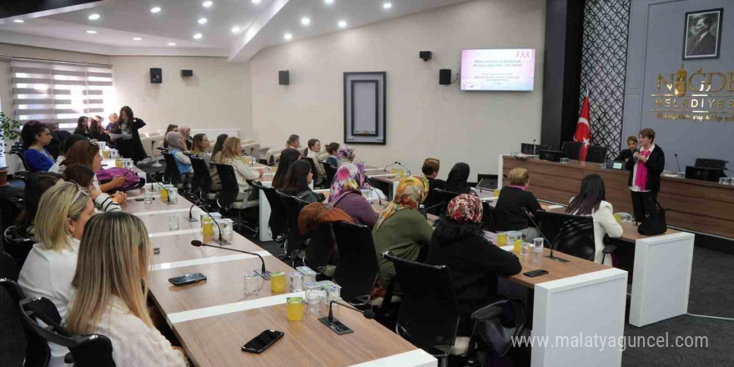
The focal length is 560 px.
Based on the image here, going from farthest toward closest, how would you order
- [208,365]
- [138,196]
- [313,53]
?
1. [313,53]
2. [138,196]
3. [208,365]

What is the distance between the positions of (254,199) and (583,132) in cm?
604

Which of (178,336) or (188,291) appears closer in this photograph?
(178,336)

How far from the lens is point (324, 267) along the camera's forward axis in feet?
13.3

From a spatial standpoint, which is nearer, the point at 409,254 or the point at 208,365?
the point at 208,365

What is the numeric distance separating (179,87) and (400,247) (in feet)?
42.9

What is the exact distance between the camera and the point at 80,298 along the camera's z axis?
76.8 inches

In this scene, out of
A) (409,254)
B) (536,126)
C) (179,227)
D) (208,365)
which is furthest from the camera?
(536,126)

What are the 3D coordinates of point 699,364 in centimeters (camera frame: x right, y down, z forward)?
(222, 121, 374)

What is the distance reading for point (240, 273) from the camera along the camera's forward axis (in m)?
3.19

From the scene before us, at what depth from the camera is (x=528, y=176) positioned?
16.0ft

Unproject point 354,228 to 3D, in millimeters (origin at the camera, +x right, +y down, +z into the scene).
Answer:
(-75, 276, 3467)

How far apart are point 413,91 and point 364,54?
1465 mm

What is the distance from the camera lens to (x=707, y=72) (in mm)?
8281

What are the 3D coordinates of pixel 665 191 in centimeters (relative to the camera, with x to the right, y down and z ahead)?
(387, 10, 726)

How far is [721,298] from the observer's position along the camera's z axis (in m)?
5.05

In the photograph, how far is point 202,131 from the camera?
15047 mm

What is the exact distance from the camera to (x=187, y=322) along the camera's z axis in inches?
98.0

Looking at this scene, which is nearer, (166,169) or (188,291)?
(188,291)

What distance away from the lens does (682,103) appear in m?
8.65

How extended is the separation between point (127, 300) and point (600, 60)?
9513 mm

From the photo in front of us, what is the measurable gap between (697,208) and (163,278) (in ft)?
21.0

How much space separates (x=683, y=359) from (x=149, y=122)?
555 inches
